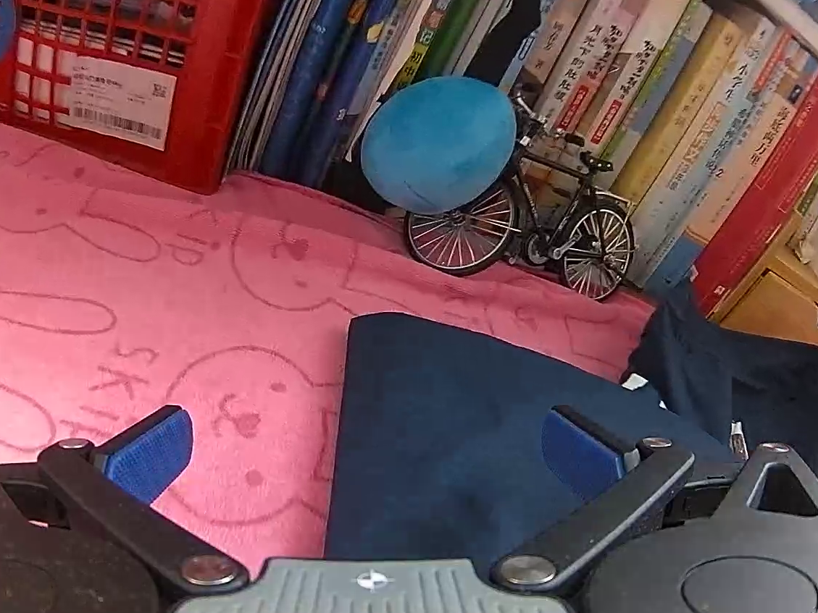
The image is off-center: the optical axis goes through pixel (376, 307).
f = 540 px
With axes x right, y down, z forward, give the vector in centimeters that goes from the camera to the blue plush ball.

(3.0, -6.2, 23.5)

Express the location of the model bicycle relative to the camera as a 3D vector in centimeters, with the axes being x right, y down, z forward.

(13.4, -2.6, 31.6)

